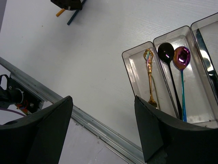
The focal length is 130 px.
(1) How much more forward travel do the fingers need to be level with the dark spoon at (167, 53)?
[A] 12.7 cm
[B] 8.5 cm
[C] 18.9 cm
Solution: [C] 18.9 cm
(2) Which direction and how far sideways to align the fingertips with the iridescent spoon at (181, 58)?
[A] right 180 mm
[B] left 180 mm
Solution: [A] right 180 mm
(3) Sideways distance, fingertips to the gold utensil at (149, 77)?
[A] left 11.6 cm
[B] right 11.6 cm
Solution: [B] right 11.6 cm
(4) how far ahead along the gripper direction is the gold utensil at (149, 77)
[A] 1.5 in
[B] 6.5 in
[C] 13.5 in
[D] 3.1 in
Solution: [B] 6.5 in
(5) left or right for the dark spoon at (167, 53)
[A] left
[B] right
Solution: [B] right
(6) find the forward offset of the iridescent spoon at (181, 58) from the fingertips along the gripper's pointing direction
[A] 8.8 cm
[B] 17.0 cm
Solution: [B] 17.0 cm
